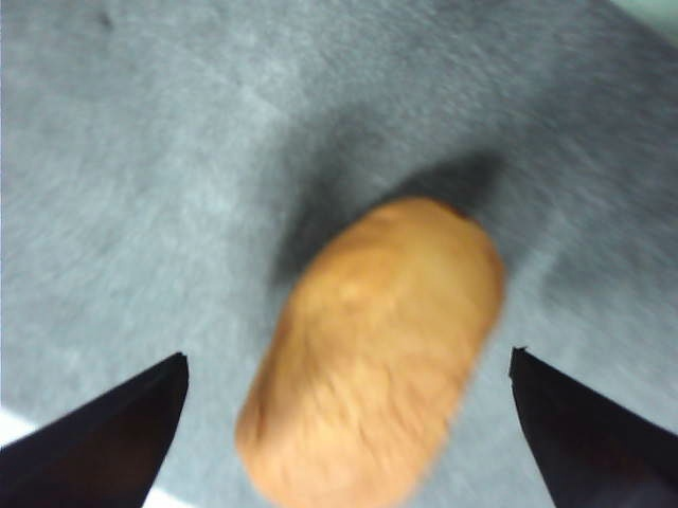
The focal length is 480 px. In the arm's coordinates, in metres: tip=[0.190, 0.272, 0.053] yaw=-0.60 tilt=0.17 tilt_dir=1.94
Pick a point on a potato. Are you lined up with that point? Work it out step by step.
Potato: at (389, 316)
Spot straight below the gripper: (351, 367)
Gap right in the picture: about 0.010 m
Gap up in the picture: about 0.021 m
Picture right, in the arm's axes = (cos(yaw), sin(yaw)) = (cos(-0.60), sin(-0.60)) = (0.825, -0.565)
Picture up, in the arm's axes = (-sin(yaw), cos(yaw)) = (0.565, 0.825)
Move = gap right * picture right + gap up * picture up = 0.010 * (0.825, -0.565) + 0.021 * (0.565, 0.825) = (0.020, 0.012) m
Goal = tip + move = (0.190, 0.272) + (0.020, 0.012) = (0.210, 0.284) m
Distance to move = sqrt(0.020^2 + 0.012^2) = 0.023 m
Lined up (within 0.02 m)? 0.023 >= 0.02, so no
